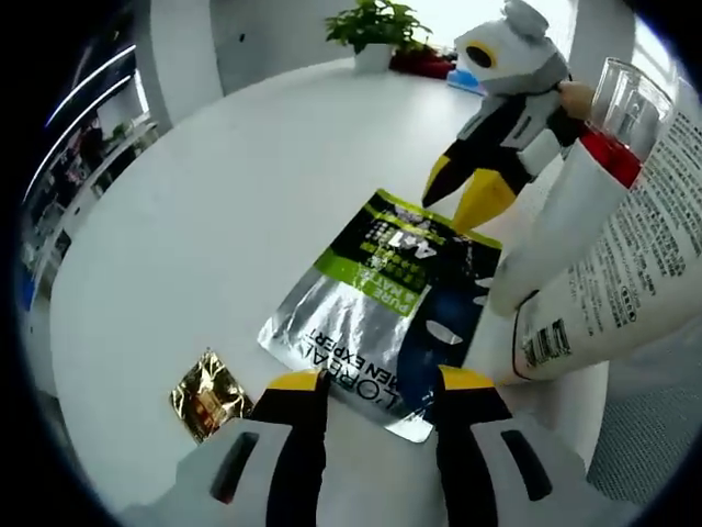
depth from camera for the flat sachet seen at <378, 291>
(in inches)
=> ~5.9 in
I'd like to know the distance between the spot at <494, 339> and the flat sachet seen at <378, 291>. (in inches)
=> ~3.3 in
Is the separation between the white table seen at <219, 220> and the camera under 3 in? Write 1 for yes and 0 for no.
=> 0
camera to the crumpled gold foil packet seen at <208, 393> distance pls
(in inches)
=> ~4.2 in
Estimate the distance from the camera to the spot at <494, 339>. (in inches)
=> ~5.2 in
